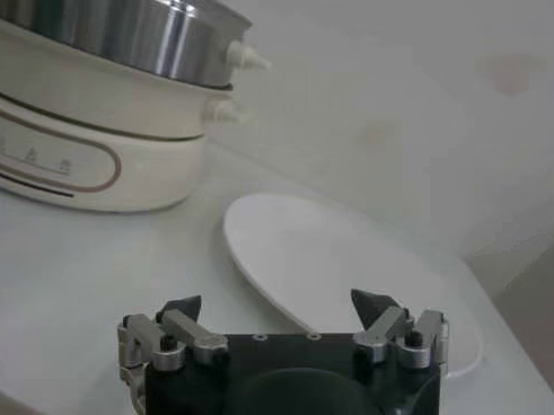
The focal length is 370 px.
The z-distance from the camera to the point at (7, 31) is 26.6 centimeters.
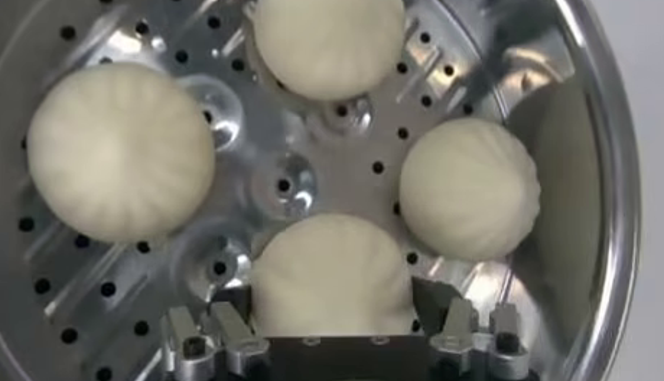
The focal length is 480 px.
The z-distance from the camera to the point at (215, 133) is 23.4 centimeters.
